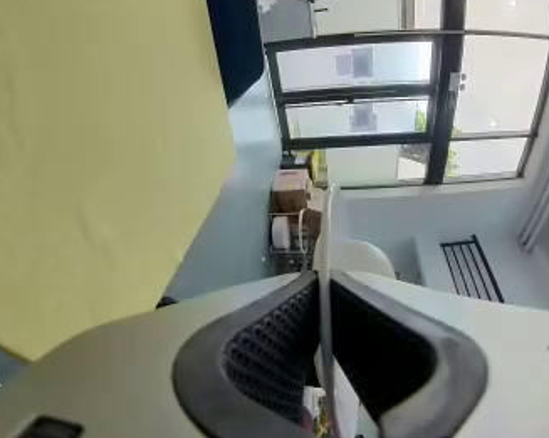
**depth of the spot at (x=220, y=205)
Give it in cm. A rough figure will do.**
approximately 218 cm

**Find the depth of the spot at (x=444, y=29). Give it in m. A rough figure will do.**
approximately 2.15 m

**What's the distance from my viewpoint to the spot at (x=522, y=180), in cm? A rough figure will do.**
approximately 334 cm

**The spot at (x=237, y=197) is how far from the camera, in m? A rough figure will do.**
approximately 2.50 m

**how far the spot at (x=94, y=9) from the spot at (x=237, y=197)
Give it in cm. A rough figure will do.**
approximately 226 cm

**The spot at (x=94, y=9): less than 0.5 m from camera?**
yes

